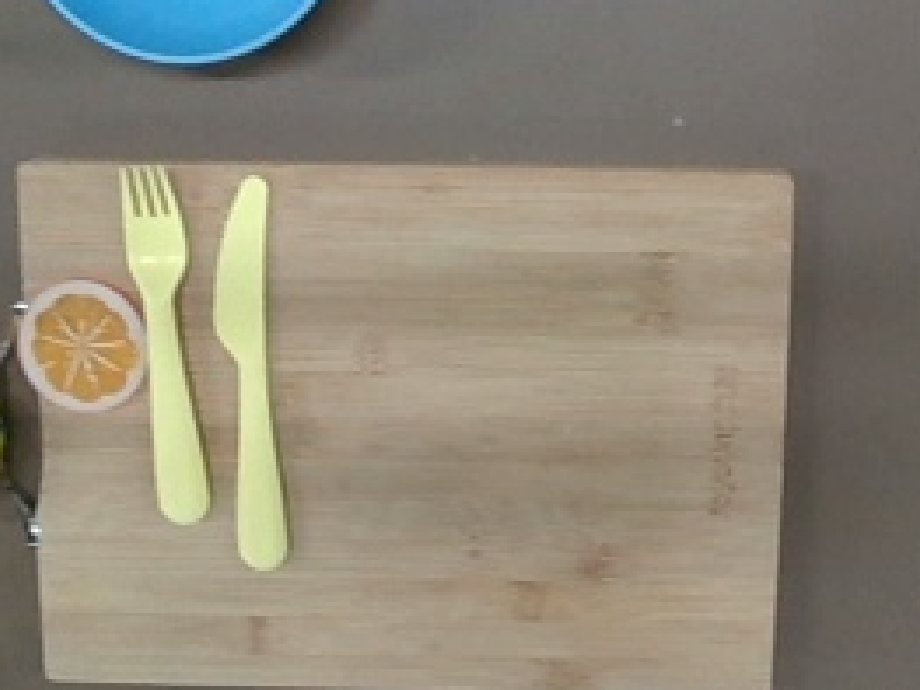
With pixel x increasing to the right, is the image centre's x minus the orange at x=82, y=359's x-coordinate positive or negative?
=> positive
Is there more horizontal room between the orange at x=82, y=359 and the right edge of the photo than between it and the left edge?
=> yes
